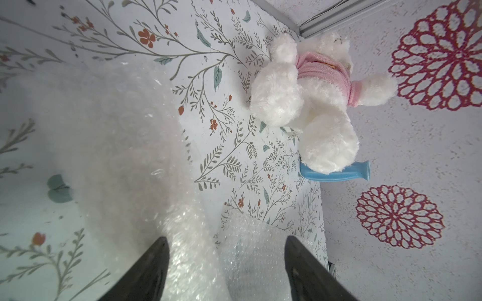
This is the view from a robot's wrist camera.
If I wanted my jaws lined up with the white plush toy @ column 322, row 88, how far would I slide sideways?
Right by 6.3 inches.

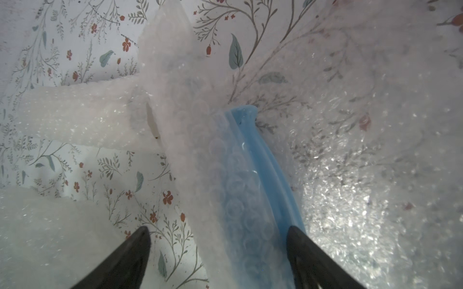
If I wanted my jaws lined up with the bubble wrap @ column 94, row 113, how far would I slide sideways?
Left by 4.9 inches.

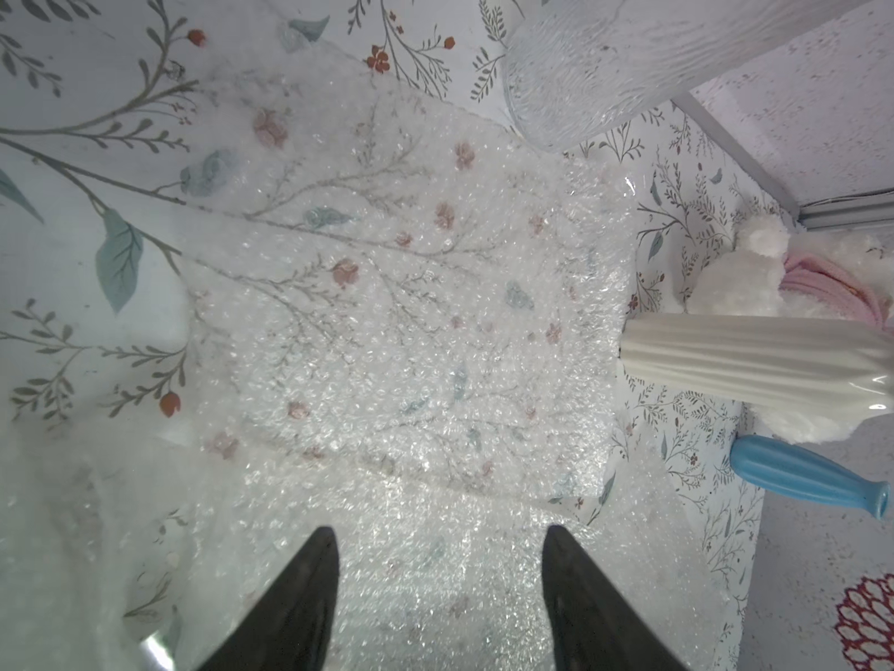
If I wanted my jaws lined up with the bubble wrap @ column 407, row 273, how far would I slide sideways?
Left by 0.9 inches.

